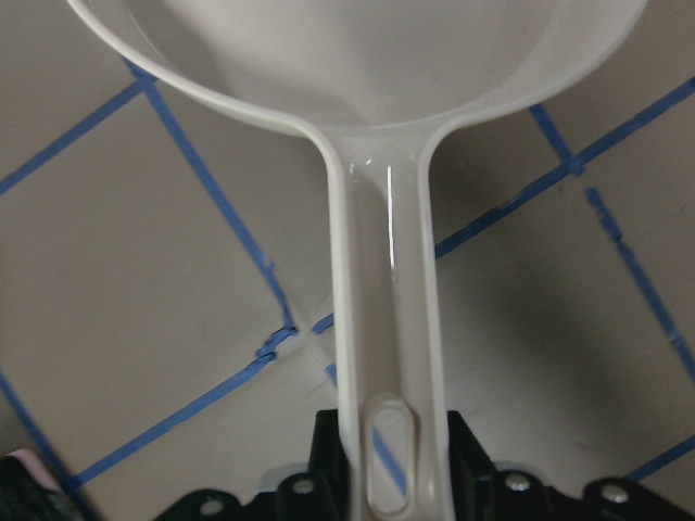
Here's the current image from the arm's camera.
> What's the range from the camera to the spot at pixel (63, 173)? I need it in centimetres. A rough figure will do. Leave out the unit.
40
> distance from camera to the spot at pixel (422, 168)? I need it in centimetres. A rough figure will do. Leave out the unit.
15
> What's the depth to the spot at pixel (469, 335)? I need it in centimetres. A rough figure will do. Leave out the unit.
40
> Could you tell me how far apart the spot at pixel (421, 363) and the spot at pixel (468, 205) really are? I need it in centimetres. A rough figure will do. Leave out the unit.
27
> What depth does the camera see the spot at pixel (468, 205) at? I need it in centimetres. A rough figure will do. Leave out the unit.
39
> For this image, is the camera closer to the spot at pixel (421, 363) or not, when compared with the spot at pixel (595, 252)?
Yes.
